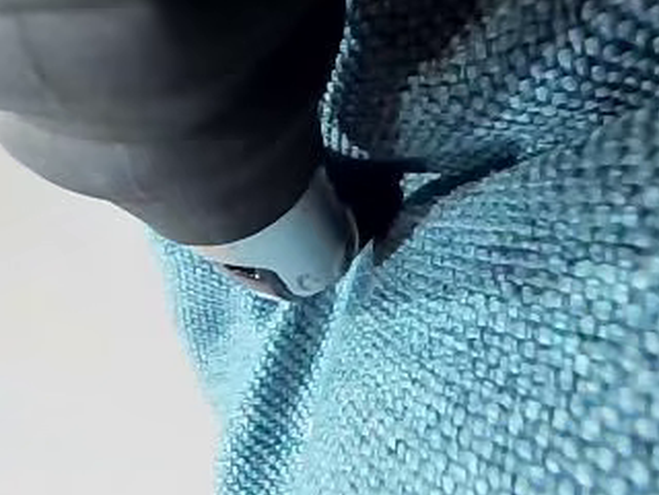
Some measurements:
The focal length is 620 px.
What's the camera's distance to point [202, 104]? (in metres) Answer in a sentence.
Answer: From the lens, point [202, 104] is about 0.055 metres away.
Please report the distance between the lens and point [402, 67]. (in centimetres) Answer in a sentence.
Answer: Point [402, 67] has a depth from the camera of 7.1 centimetres.
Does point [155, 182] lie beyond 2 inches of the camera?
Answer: Yep
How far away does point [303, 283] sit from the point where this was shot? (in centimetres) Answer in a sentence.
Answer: In camera coordinates, point [303, 283] has a depth of 10.8 centimetres.
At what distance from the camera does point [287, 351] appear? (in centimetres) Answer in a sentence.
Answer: The distance between the lens and point [287, 351] is 11.9 centimetres.
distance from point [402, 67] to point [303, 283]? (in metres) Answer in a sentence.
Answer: The Euclidean distance from point [402, 67] to point [303, 283] measures 0.047 metres.
